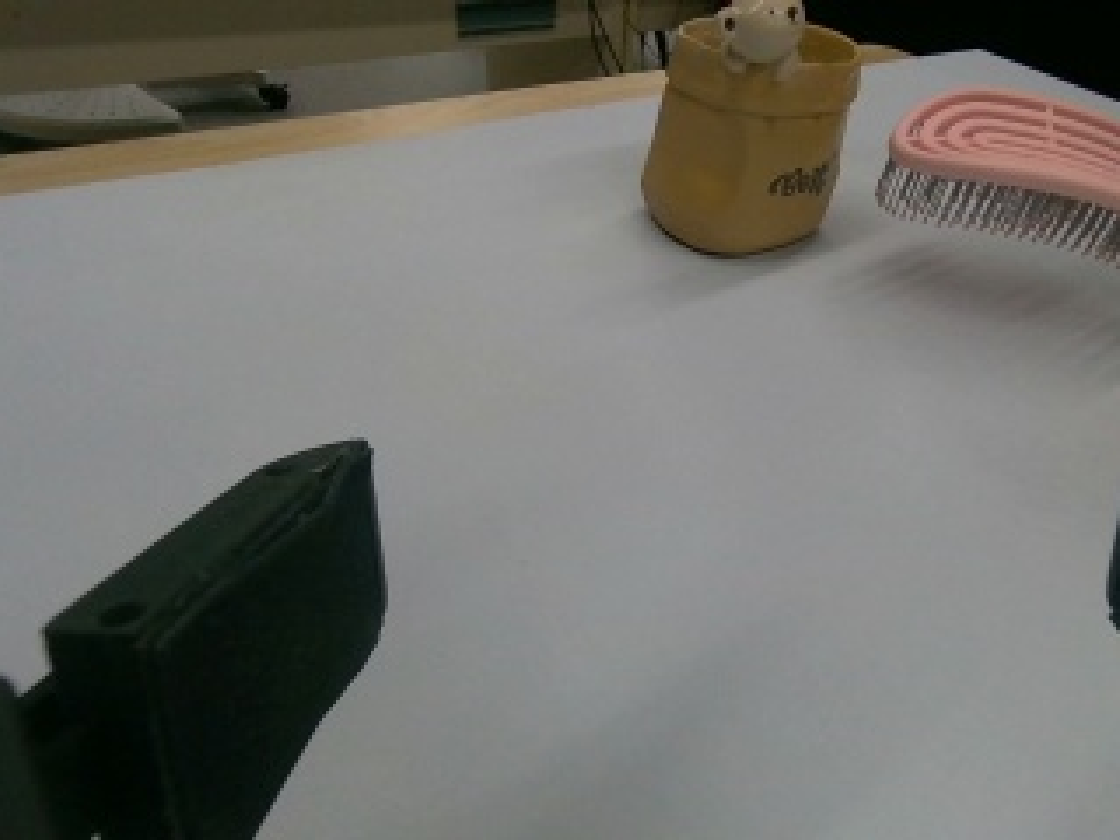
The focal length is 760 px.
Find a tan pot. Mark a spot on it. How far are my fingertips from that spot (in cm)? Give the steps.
Where the fingertips would meet: at (730, 470), depth ≈ 11.4 cm
Tan pot: at (750, 131), depth ≈ 28.6 cm
Ahead = object depth − fingertip depth = 28.6 − 11.4 = 17.2 cm
Right of the fingertips ≈ 2.2 cm
Down from the fingertips ≈ -11.7 cm
Total distance = √(ahead² + right² + down²) = √(17.2² + 2.2² + (-11.7)²) = 20.9 cm
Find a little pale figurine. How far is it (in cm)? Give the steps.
Location: (764, 50)
Edges: (726, 40), (799, 40)
Span in pixels = 799 − 726 = 73 px
True span ≈ 2.5 cm
Distance = focal length × true span ÷ span in pixels = 760 × 2.5 ÷ 73 = 26.0 cm
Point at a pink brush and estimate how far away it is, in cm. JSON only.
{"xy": [1013, 166], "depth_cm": 27.1}
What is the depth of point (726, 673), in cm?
17.3
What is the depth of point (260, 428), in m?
0.216
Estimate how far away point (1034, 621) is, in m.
0.194
